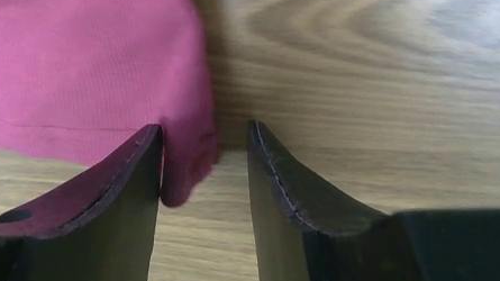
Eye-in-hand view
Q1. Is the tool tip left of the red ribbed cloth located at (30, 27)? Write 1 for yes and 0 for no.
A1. 0

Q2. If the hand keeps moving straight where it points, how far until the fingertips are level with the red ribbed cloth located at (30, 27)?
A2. Approximately 3.2 centimeters.

